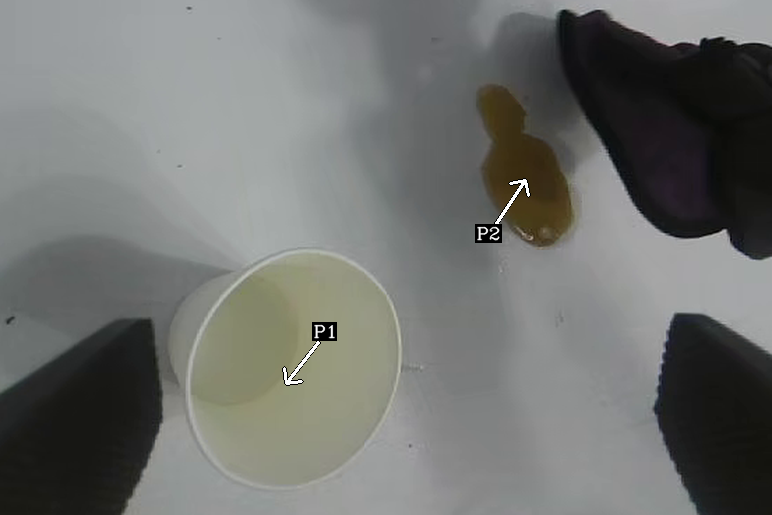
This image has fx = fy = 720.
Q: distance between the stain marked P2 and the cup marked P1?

About 15.6 cm.

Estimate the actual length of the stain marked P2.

Probably 8.9 cm.

